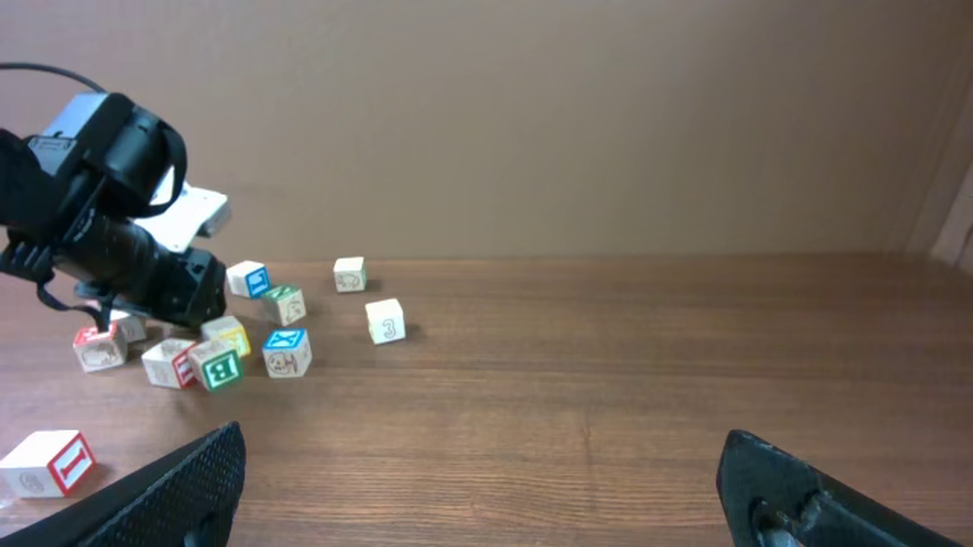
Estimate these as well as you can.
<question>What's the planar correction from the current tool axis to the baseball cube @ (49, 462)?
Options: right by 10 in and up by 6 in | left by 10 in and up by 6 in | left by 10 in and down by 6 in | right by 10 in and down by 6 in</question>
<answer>left by 10 in and down by 6 in</answer>
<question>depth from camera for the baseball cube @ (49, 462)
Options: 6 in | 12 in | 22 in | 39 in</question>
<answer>12 in</answer>
